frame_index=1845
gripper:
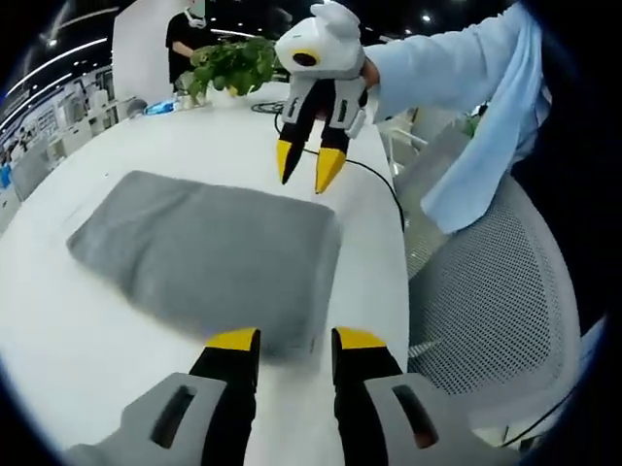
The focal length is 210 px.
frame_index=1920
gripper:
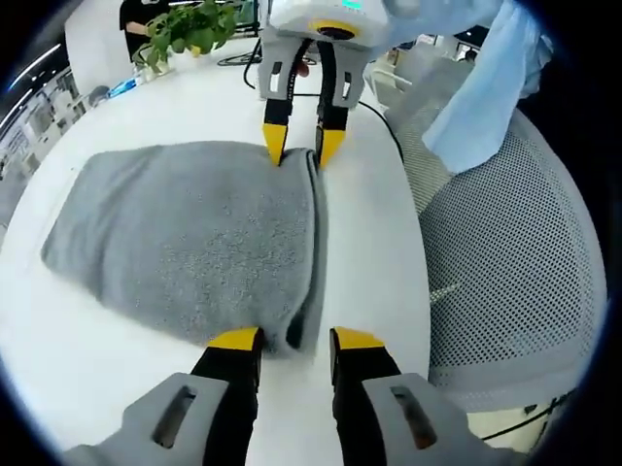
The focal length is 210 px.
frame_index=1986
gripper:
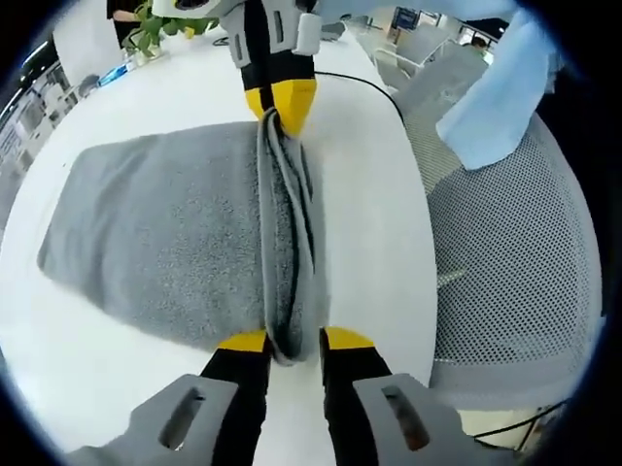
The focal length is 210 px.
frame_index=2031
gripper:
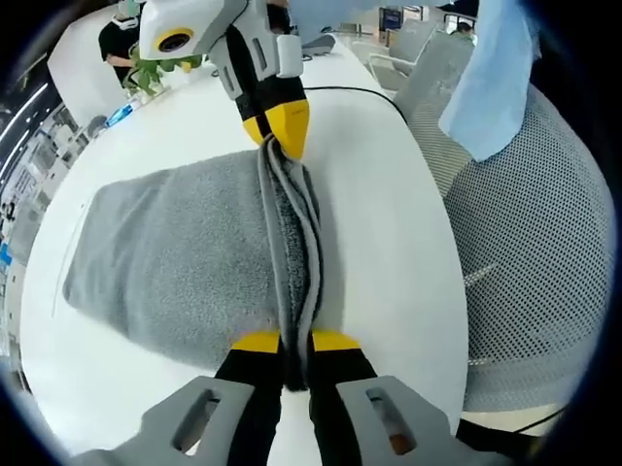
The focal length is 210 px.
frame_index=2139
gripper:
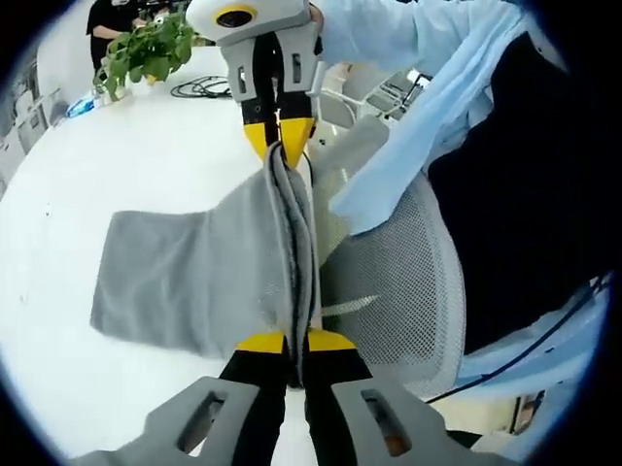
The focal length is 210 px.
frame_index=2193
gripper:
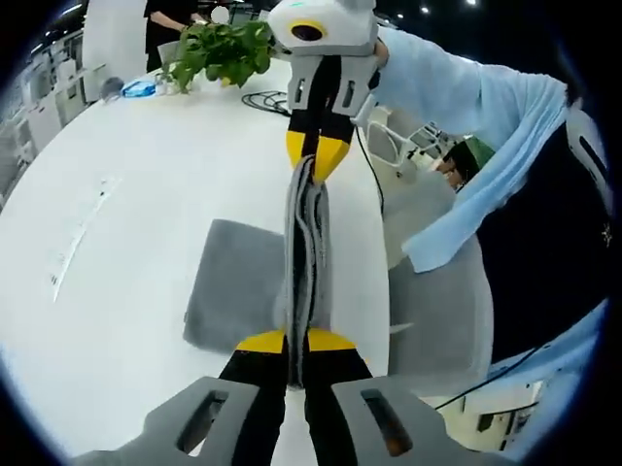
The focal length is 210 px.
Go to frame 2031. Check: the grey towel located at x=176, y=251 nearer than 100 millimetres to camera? no
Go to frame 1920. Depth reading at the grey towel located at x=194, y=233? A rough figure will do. 144 millimetres
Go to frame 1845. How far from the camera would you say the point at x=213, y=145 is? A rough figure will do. 381 millimetres
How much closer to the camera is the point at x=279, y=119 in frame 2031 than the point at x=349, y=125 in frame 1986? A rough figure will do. 84 millimetres
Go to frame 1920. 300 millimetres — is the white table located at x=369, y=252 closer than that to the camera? yes
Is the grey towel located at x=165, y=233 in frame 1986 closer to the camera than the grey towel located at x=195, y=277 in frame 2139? yes
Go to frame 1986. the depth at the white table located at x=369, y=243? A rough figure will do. 153 millimetres
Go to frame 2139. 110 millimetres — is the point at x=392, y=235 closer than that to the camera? no
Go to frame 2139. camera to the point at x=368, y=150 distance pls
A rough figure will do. 314 millimetres
